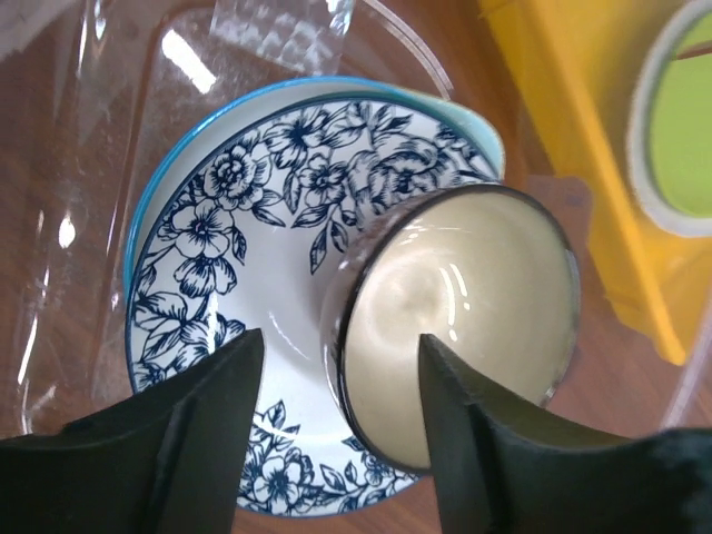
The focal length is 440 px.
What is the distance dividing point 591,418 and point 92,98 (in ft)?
1.570

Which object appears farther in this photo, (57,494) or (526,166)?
(526,166)

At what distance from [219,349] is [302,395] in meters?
0.114

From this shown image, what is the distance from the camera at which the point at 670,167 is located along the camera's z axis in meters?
0.319

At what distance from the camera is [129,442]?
0.062 metres

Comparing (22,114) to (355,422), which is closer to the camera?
(355,422)

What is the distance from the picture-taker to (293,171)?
0.202m

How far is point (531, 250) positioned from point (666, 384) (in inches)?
14.28

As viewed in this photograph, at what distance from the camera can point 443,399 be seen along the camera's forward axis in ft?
0.344

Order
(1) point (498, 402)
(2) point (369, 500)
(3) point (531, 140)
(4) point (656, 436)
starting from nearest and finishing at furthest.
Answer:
(4) point (656, 436) < (1) point (498, 402) < (2) point (369, 500) < (3) point (531, 140)

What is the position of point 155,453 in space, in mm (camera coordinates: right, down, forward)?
(-33, 29, 68)

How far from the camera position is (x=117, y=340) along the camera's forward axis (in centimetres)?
25.9

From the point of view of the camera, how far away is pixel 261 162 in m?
0.191

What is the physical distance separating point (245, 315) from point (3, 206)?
14.4cm

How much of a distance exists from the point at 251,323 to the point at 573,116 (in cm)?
22.0

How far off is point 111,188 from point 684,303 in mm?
446

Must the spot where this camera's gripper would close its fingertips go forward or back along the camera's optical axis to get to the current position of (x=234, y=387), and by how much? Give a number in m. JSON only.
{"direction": "back", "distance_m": 0.037}

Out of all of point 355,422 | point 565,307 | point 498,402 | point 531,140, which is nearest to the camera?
point 498,402

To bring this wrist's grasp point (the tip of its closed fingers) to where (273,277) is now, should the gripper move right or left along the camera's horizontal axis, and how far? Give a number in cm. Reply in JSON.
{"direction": "left", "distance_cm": 3.5}

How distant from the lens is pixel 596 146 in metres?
0.260

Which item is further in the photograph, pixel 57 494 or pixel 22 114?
pixel 22 114

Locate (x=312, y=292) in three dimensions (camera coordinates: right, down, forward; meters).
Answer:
(-0.026, 0.011, 0.219)

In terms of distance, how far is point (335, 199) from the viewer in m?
0.215

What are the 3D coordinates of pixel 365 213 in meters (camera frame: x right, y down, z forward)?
(0.001, -0.030, 0.223)

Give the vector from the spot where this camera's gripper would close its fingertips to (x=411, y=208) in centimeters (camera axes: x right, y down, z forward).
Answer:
(2.6, -4.8, 1.7)

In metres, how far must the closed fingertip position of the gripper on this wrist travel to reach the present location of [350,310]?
0.014

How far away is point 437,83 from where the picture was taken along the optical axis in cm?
28.1
